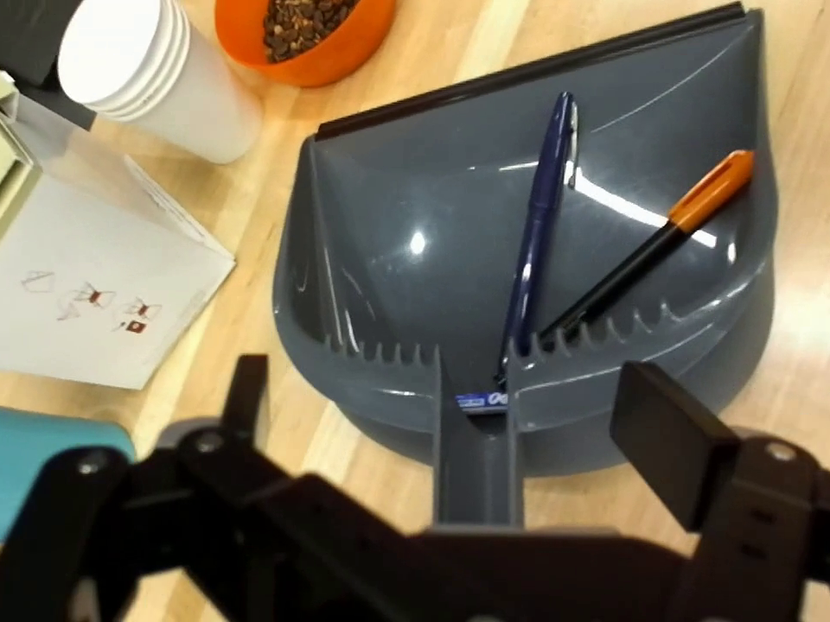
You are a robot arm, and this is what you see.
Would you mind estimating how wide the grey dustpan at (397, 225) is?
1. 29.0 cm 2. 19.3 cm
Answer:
2.
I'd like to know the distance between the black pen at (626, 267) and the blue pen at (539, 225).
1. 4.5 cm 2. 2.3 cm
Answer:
1.
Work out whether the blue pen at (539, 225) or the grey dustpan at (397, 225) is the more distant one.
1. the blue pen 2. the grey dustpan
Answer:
2.
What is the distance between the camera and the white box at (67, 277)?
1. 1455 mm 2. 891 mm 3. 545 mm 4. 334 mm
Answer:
4.
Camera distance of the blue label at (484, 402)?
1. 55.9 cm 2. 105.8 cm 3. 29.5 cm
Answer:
3.
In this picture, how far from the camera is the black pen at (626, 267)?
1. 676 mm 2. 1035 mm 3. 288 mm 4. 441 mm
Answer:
3.
